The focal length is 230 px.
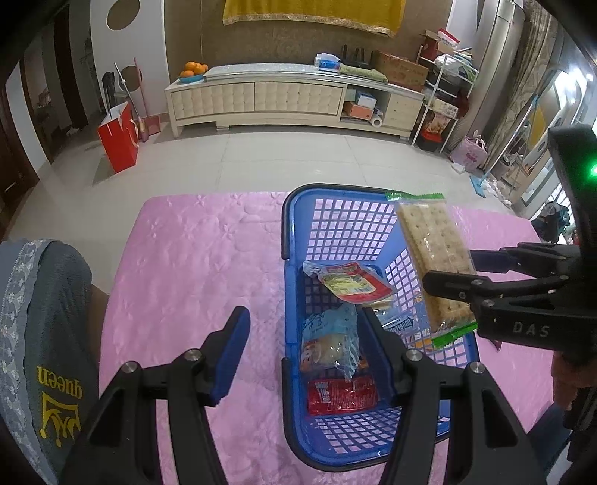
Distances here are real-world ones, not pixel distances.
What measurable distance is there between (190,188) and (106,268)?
563 millimetres

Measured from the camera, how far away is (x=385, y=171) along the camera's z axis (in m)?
1.23

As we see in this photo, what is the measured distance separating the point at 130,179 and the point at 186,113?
54.0 cm

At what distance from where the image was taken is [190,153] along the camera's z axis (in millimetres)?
1155

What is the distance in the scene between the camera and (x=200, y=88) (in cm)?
100.9

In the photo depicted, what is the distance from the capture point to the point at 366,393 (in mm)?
229

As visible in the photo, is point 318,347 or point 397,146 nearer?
point 318,347

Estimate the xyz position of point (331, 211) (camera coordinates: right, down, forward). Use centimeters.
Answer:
(3.4, -4.6, 26.5)

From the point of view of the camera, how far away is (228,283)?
11.99 inches

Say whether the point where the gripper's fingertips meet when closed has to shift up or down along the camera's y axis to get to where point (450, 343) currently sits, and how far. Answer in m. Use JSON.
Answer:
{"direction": "down", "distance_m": 0.032}

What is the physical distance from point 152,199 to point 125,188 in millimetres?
939

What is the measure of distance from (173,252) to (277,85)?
1.24 m

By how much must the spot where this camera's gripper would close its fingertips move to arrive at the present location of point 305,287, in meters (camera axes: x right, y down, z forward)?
(0.006, 0.016, 0.184)

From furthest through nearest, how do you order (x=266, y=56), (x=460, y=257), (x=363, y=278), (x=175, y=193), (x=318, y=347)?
1. (x=266, y=56)
2. (x=175, y=193)
3. (x=363, y=278)
4. (x=318, y=347)
5. (x=460, y=257)

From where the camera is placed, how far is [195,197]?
38.7 centimetres

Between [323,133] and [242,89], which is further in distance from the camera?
[323,133]

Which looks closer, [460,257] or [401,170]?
[460,257]

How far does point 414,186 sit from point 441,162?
1.796 ft

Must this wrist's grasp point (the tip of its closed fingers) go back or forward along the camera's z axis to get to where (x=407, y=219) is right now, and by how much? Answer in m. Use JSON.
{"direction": "forward", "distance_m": 0.041}

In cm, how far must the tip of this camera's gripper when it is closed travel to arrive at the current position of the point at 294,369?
5.0

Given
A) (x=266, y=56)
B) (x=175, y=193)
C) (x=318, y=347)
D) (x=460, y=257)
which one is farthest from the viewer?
(x=266, y=56)

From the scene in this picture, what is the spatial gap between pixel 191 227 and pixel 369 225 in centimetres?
28.0

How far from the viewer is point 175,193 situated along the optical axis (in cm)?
97.3

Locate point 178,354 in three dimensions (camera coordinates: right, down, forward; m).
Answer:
(-0.158, 0.133, 0.240)

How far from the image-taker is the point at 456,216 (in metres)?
0.43

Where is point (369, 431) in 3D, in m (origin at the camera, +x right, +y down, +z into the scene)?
(0.064, 0.170, 0.159)

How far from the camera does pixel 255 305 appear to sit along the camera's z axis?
292mm
